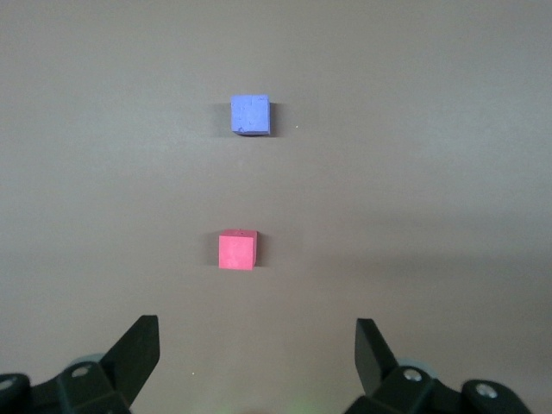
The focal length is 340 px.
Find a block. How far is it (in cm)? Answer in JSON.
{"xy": [250, 108], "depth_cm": 55.2}
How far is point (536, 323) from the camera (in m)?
0.640
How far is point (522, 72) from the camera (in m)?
0.583
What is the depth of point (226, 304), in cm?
65.7
